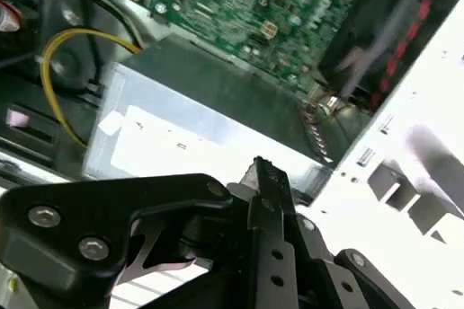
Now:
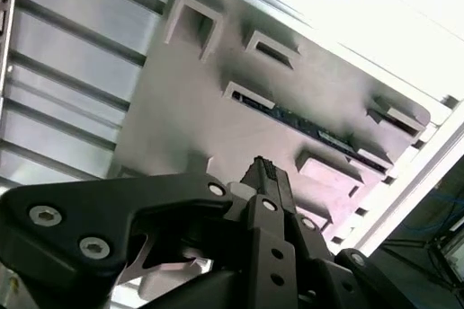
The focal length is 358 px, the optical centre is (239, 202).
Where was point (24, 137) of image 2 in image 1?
hidden
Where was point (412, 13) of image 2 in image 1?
out of view
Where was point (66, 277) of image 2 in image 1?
on the gripper
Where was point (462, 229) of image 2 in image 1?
out of view
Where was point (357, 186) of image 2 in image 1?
out of view
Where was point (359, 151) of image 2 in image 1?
out of view
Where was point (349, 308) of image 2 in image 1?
on the gripper
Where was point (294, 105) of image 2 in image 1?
out of view
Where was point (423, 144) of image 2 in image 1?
out of view
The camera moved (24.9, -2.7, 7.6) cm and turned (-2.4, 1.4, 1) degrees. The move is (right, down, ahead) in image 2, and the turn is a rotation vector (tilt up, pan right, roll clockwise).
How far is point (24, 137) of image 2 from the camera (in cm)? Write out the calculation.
Match in image 1: hidden, so can't triangulate
Depth ≈ 30.1 cm
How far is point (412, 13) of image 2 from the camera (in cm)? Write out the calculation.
Match in image 1: out of view, so can't triangulate
Depth ≈ 24.4 cm
